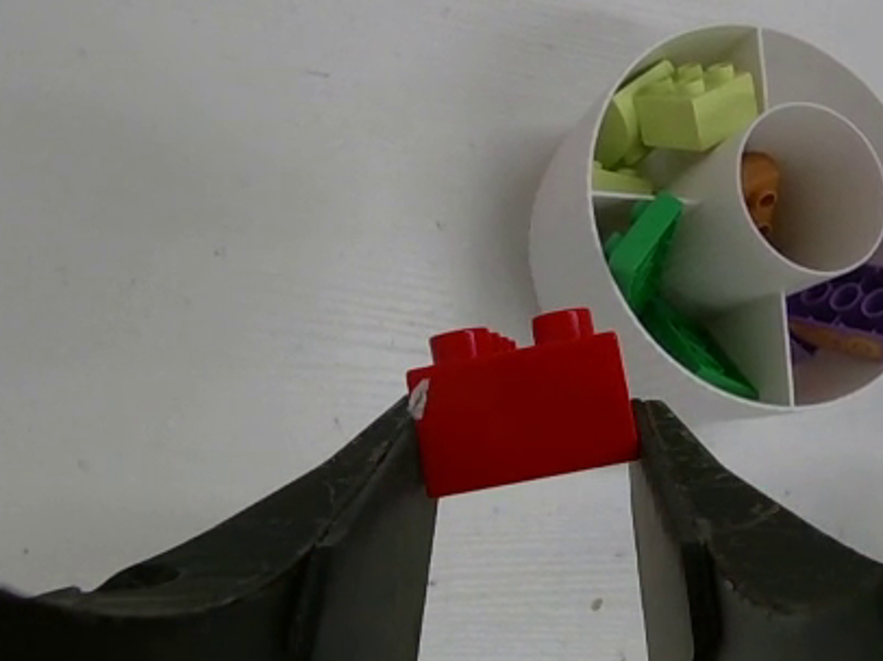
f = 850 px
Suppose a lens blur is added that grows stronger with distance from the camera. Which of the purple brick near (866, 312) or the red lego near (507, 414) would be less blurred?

the red lego

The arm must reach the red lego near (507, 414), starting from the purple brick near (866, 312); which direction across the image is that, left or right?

left

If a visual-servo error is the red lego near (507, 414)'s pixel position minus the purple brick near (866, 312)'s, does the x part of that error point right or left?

left

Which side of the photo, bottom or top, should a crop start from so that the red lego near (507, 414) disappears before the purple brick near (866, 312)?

bottom

